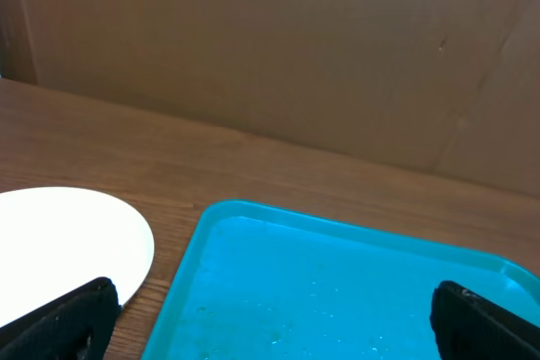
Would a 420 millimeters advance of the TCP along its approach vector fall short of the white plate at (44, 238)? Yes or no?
no
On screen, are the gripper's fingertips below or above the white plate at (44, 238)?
below
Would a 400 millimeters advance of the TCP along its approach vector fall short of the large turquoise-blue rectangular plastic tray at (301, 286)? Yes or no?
no
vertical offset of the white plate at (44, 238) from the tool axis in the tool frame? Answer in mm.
107 millimeters down
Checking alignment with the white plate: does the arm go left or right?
left
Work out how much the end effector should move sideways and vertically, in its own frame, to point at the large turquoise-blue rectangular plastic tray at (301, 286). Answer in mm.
26 millimeters to the right, 161 millimeters down
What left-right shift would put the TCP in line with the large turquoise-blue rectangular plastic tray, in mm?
26 millimeters to the right
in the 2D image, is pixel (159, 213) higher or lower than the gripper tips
higher
